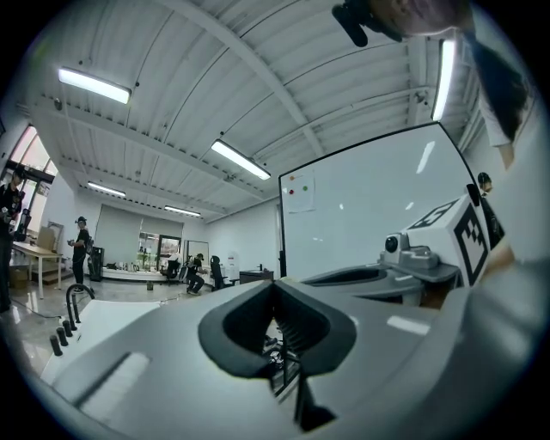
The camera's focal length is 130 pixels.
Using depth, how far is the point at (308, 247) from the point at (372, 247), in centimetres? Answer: 33.1 centimetres
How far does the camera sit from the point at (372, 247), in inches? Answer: 20.5 inches
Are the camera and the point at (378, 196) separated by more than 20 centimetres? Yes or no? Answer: Yes
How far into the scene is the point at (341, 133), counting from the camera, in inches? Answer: 68.8 inches
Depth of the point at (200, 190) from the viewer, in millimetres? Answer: 3259 millimetres
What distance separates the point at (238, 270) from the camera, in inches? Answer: 149.2 inches
